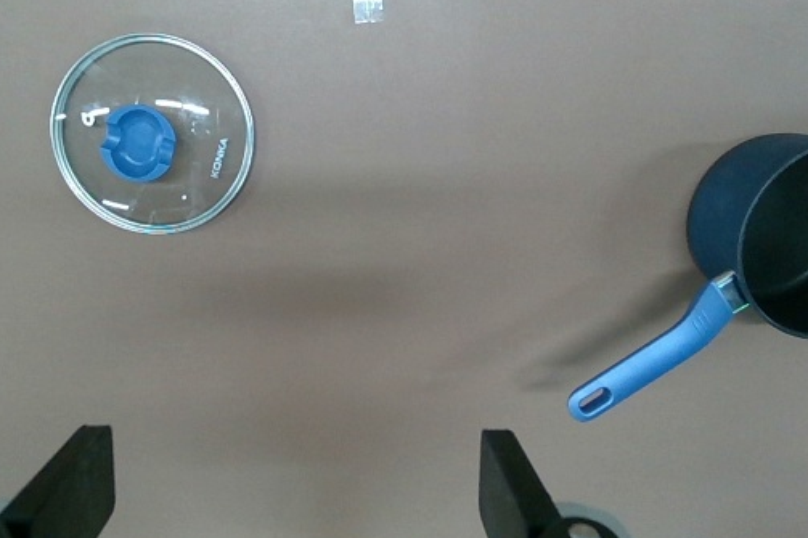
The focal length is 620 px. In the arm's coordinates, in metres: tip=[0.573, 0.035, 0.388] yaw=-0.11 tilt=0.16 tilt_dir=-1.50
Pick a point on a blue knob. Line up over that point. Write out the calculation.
Blue knob: pixel (138, 143)
Going straight down, the gripper lands at: (313, 167)
Gap right in the picture ≈ -0.137 m
Gap up in the picture ≈ 0.031 m
Picture right, in the arm's axes = (cos(yaw), sin(yaw)) = (cos(-0.11), sin(-0.11)) = (0.994, -0.110)
Picture up, in the arm's axes = (-sin(yaw), cos(yaw)) = (0.110, 0.994)
Move = gap right × picture right + gap up × picture up = -0.137 × (0.994, -0.110) + 0.031 × (0.110, 0.994) = (-0.133, 0.046) m
New position = tip + move = (0.573, 0.035) + (-0.133, 0.046) = (0.440, 0.081) m
Length of the move = √((-0.133)² + 0.046²) = 0.141 m
Lined up before moving (within 0.02 m)? 0.141 ≥ 0.02, so no
